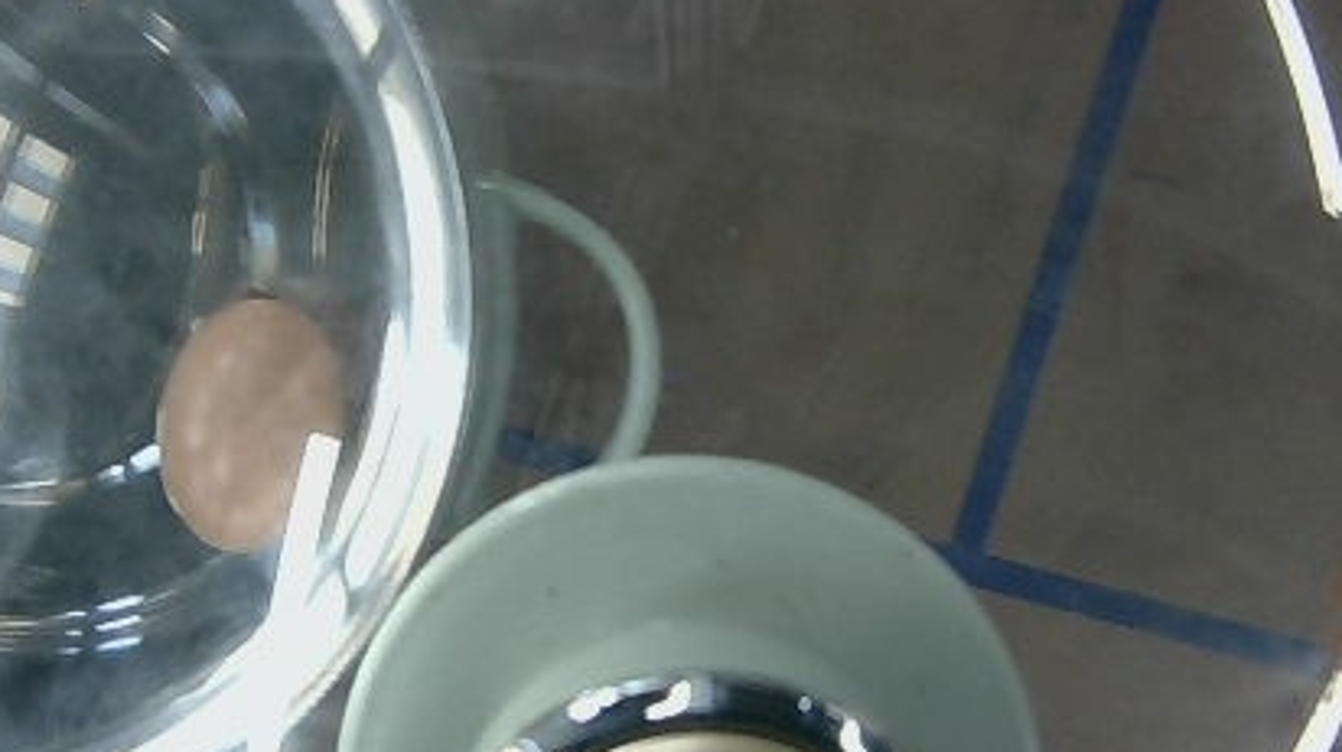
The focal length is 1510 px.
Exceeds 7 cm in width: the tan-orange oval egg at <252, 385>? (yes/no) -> no
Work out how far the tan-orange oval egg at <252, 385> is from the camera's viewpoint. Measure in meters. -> 0.290 m
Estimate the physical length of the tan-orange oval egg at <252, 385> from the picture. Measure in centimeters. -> 4.5 cm
